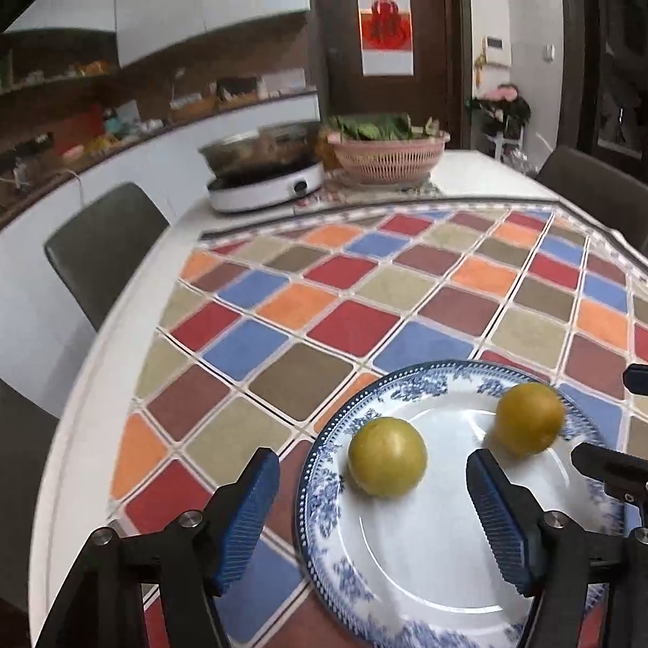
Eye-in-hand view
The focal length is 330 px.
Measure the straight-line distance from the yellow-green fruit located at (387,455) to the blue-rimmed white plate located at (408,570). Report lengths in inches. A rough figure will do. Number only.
3
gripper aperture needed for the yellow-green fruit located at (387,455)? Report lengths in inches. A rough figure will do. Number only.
2
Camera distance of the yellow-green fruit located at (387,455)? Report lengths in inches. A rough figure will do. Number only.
7
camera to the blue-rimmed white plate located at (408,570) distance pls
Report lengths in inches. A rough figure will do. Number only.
7
